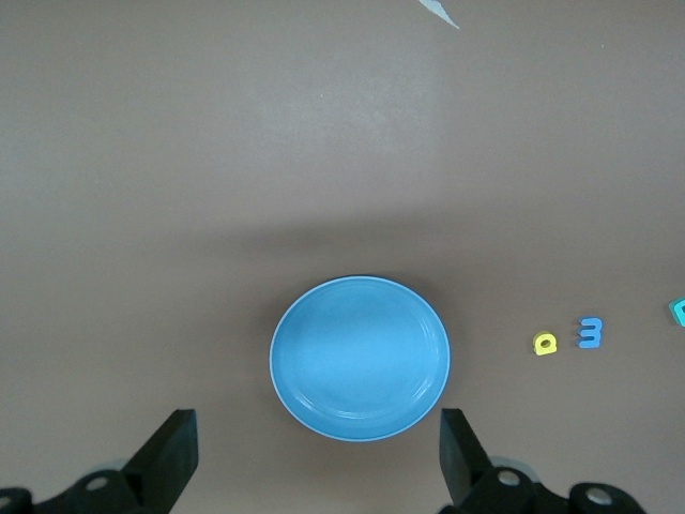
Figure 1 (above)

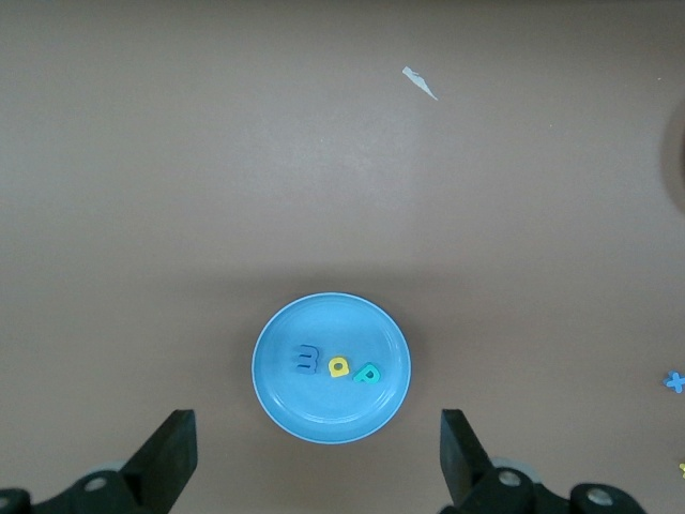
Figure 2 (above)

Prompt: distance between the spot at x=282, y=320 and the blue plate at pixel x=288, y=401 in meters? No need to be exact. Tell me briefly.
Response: Close to 0.11 m.

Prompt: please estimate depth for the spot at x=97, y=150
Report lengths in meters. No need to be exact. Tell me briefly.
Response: 0.50 m, roughly.

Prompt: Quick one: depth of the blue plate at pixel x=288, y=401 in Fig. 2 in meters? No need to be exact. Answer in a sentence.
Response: The blue plate at pixel x=288, y=401 in Fig. 2 sits about 0.53 m away.

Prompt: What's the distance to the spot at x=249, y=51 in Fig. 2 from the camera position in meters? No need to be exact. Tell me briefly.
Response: About 0.49 m.

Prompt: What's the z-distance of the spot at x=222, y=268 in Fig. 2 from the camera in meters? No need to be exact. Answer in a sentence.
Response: It's 0.52 m away.

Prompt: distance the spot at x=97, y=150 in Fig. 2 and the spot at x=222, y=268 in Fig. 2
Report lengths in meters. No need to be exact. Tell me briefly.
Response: Just about 0.20 m.

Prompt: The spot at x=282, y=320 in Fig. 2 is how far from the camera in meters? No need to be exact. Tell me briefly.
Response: Somewhere near 0.52 m.

